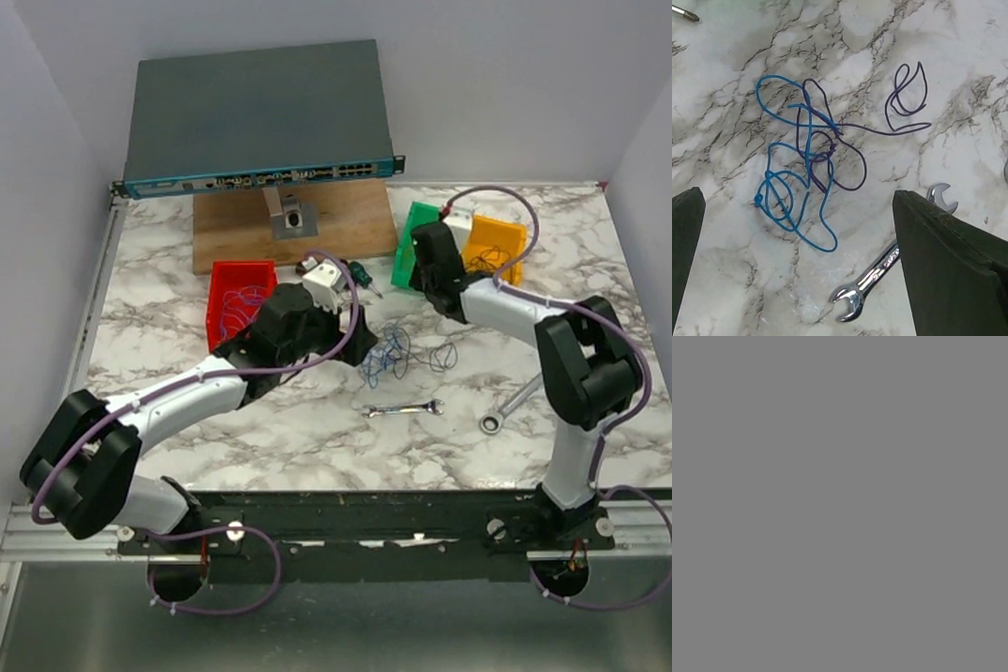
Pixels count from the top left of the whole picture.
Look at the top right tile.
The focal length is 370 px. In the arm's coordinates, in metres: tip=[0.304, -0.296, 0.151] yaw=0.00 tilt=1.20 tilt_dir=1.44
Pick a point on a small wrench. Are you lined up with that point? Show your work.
Small wrench: at (875, 277)
Going straight down, the gripper lands at: (750, 231)
Offset right in the picture ≈ 0.100 m
Offset up in the picture ≈ -0.032 m
Picture right, in the arm's axes = (cos(yaw), sin(yaw)) = (cos(0.00), sin(0.00)) = (1.000, 0.000)
Picture up, in the arm's axes = (-sin(yaw), cos(yaw)) = (0.000, 1.000)
Move = offset right × picture right + offset up × picture up = 0.100 × (1.000, 0.000) + (-0.032) × (0.000, 1.000) = (0.100, -0.032) m
Goal = tip + move = (0.304, -0.296) + (0.100, -0.032) = (0.404, -0.328) m
Distance to move = √(0.100² + (-0.032)²) = 0.105 m
Lined up (within 0.02 m)? 0.105 ≥ 0.02, so no
